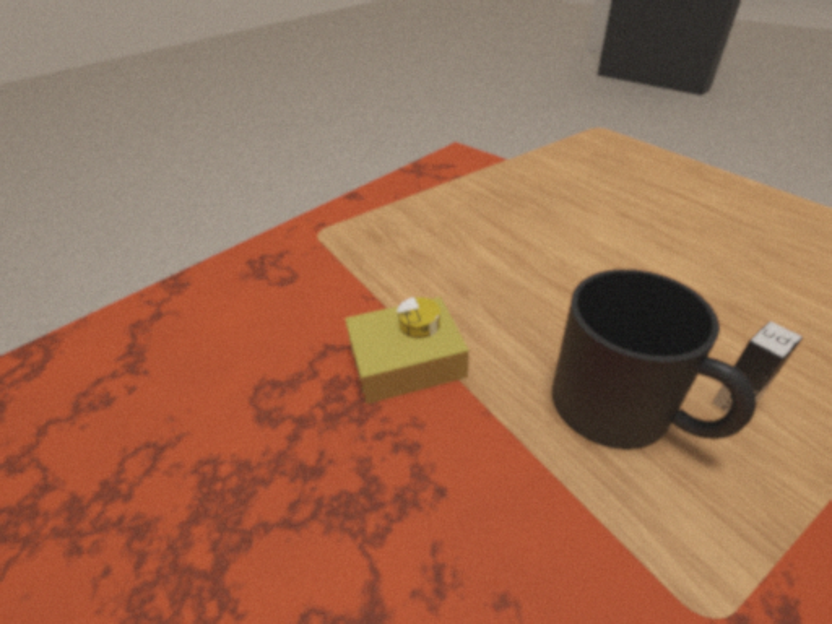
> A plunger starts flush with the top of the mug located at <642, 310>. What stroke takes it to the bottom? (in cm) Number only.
6.9
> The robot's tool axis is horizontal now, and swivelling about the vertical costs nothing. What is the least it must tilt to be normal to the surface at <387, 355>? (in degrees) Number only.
90
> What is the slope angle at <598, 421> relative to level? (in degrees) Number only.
90
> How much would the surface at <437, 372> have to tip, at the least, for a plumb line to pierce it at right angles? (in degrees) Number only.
90
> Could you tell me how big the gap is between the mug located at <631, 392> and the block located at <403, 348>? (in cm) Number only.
5.4
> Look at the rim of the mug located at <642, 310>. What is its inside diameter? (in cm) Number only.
6.5
